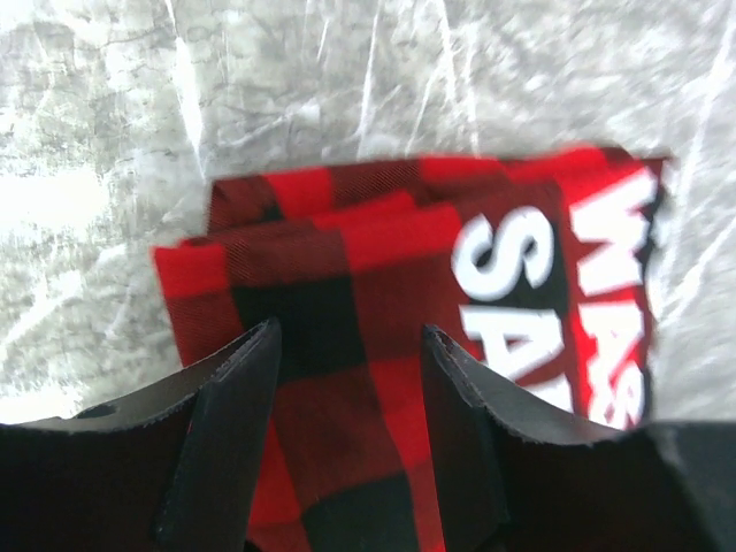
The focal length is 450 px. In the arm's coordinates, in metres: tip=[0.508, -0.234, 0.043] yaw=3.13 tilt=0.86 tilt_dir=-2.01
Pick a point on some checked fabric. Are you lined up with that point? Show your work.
Checked fabric: pixel (351, 253)
Where the gripper would land, going straight down: (336, 325)
Gap right in the image ≈ 0.005 m
Gap up in the image ≈ 0.025 m
Image right, in the arm's axes = (cos(yaw), sin(yaw)) = (cos(3.13), sin(3.13)) = (-1.000, 0.012)
Image up, in the arm's axes = (-sin(yaw), cos(yaw)) = (-0.012, -1.000)
Move = gap right × image right + gap up × image up = 0.005 × (-1.000, 0.012) + 0.025 × (-0.012, -1.000) = (-0.005, -0.025) m
Goal = tip + move = (0.508, -0.234) + (-0.005, -0.025) = (0.503, -0.259) m
Length of the move = √((-0.005)² + (-0.025)²) = 0.025 m
Lined up (within 0.02 m)? 0.025 ≥ 0.02, so no
